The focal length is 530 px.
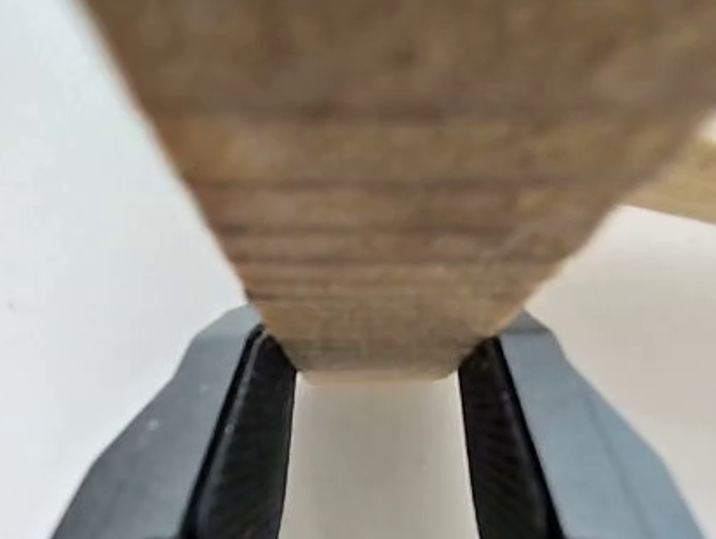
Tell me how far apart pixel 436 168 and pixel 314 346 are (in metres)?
0.041

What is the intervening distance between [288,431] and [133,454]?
0.082 ft

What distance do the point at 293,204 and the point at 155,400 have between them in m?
0.033

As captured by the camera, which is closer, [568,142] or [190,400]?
[568,142]

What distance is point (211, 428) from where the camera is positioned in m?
0.063

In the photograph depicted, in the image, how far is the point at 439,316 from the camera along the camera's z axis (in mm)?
67

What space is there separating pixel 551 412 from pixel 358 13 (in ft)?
0.159

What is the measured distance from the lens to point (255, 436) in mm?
69

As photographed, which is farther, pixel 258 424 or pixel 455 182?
pixel 258 424

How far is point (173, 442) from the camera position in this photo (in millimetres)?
62

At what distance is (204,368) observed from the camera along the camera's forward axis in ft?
0.230

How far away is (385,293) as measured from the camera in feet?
0.203

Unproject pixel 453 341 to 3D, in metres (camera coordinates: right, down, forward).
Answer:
(0.014, 0.010, 0.074)

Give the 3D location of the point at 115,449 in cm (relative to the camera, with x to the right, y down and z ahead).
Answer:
(-2.8, 2.1, 6.3)

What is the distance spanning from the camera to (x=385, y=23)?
3.4cm

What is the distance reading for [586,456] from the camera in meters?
0.057

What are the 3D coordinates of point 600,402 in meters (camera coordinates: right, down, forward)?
(0.030, 0.016, 0.062)

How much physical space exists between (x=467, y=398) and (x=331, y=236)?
38mm

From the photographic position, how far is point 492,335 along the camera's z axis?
0.072 meters

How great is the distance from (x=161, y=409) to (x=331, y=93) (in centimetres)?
4.6

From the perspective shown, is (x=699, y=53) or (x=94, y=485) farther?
(x=94, y=485)
